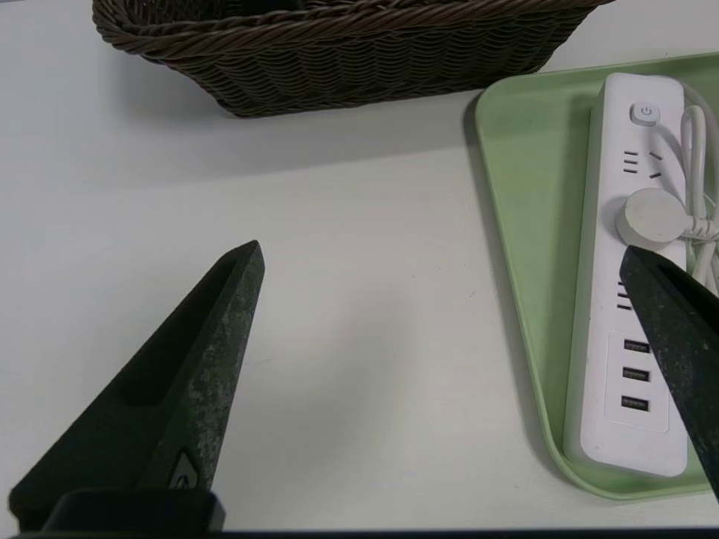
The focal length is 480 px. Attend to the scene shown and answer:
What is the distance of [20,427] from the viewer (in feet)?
0.937

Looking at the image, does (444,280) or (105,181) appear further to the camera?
(105,181)

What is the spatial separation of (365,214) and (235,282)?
0.697ft

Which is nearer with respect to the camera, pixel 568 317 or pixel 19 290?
pixel 568 317

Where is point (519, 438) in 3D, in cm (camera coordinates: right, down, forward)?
(8.4, 8.8, 24.5)

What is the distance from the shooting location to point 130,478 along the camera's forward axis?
0.210 feet

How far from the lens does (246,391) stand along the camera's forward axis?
276 millimetres

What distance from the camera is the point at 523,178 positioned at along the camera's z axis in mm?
305

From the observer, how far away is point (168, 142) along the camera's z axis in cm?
35.8

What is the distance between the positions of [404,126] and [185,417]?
293mm

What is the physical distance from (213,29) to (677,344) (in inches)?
9.90

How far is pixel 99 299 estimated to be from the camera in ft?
1.027

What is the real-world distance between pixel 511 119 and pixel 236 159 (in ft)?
0.631

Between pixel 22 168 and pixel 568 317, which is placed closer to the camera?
pixel 568 317

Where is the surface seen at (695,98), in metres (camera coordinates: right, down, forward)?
(0.217, -0.111, 0.291)

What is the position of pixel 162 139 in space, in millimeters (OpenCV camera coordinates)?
(-141, -93, 360)

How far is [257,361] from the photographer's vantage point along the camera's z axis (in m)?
0.282

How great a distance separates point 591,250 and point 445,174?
0.109 meters

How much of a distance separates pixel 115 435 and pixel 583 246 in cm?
25.6

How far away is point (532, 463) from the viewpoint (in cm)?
23.9

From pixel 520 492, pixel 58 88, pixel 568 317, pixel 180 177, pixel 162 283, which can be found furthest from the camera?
pixel 58 88

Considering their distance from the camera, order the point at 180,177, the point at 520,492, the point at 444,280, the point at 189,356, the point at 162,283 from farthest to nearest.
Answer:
1. the point at 180,177
2. the point at 162,283
3. the point at 444,280
4. the point at 520,492
5. the point at 189,356

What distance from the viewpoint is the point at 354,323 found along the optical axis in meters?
0.283
